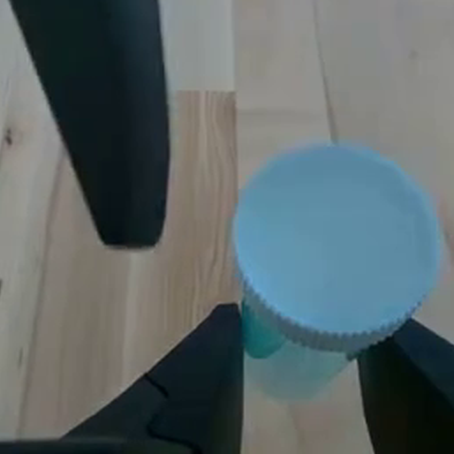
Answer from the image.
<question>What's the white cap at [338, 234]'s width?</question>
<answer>26 millimetres</answer>
